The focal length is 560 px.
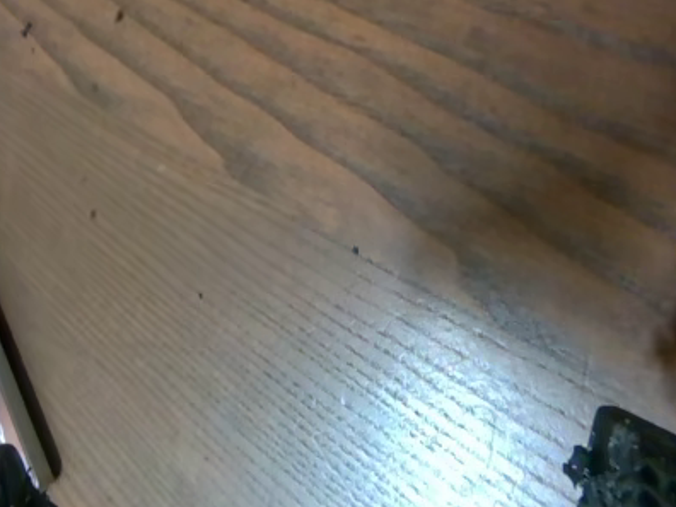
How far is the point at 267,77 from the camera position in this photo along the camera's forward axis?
16.0cm

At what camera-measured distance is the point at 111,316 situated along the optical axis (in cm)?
20.8

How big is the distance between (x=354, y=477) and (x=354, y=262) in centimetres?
6.1

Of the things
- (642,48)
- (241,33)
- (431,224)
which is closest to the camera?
(642,48)

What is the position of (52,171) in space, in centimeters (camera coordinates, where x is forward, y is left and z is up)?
(22.0, 11.9, 3.4)

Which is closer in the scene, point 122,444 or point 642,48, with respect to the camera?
point 642,48

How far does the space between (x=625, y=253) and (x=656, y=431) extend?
0.04 metres

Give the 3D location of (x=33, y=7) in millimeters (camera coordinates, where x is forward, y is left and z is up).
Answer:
(218, 125, 101)

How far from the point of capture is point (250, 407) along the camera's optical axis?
0.569 ft

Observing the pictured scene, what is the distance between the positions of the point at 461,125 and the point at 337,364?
0.07 meters

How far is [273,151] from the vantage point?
161 mm

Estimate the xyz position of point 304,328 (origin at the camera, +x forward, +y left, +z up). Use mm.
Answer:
(160, 10, -22)

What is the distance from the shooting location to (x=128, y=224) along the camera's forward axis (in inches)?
7.77

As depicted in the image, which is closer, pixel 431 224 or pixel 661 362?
pixel 661 362

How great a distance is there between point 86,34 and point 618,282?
0.637ft

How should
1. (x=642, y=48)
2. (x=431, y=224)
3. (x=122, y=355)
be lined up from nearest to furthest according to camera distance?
(x=642, y=48)
(x=431, y=224)
(x=122, y=355)

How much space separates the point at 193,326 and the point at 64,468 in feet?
0.38

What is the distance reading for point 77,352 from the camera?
0.727ft

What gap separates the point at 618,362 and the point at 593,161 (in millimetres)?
42

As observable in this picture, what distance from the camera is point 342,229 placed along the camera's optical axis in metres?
0.15

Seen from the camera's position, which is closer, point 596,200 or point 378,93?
point 596,200

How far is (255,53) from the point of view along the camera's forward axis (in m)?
0.16

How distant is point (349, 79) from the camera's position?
0.15 m
